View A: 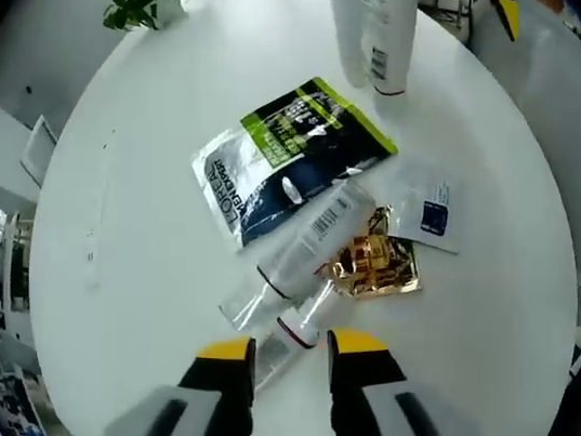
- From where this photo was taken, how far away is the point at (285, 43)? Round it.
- About 25cm
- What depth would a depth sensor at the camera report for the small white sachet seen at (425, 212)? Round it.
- About 15cm
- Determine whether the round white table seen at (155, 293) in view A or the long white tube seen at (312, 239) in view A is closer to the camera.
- The long white tube
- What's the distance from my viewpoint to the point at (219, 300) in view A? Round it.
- About 17cm
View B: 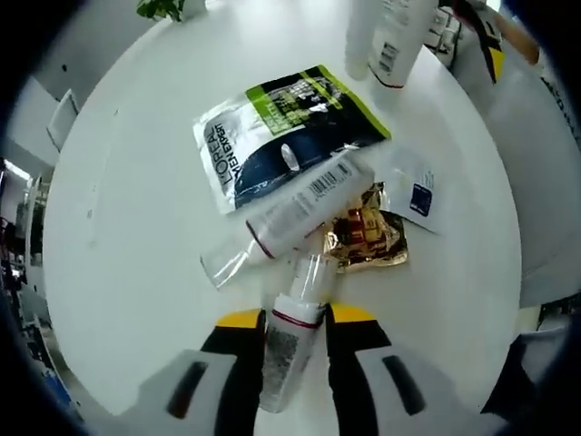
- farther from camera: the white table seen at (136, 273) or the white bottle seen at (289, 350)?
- The white table
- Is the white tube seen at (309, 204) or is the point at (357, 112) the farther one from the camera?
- The point at (357, 112)
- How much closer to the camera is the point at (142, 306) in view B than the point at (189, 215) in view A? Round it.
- 7cm
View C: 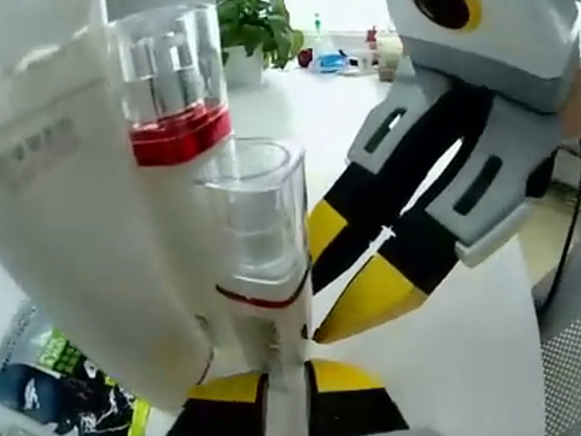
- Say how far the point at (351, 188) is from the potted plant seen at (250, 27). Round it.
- About 73cm
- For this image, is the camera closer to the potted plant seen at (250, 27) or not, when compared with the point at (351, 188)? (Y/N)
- N
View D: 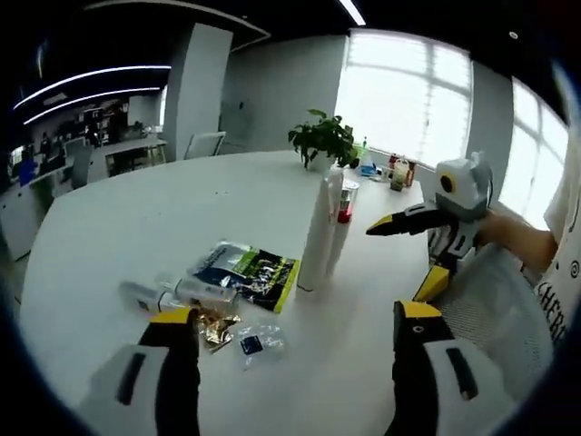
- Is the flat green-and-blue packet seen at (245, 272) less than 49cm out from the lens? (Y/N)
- Y
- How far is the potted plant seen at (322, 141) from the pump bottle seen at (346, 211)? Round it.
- About 76cm
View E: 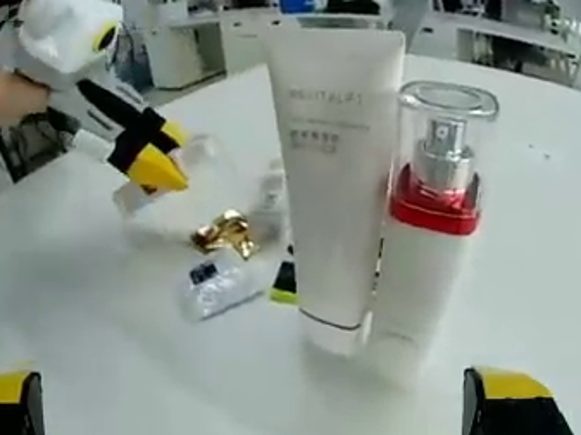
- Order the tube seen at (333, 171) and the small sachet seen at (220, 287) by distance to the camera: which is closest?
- The tube
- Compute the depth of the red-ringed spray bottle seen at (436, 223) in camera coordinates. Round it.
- About 13cm
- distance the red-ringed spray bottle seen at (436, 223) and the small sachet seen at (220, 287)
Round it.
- About 19cm
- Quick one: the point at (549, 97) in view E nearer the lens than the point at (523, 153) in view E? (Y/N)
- N
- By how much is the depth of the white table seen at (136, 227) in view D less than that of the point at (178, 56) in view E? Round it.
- 302cm
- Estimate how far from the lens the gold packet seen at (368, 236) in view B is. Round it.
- About 13cm
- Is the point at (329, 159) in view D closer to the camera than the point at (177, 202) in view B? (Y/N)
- N
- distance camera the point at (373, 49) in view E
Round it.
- About 12cm
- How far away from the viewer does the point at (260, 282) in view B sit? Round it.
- About 13cm
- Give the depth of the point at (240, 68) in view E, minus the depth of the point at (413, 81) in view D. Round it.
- 127cm
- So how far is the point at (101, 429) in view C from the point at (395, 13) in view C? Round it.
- About 24cm
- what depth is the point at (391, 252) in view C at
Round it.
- About 10cm
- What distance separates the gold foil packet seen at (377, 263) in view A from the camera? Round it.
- About 14cm
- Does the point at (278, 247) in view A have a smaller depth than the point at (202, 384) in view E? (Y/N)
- Y
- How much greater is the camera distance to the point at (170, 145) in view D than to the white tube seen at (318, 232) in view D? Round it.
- About 204cm
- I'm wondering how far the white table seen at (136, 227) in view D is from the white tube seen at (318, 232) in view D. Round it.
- About 41cm
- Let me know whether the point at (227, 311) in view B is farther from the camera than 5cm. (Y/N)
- Y
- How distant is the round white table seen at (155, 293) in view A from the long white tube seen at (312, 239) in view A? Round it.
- About 16cm
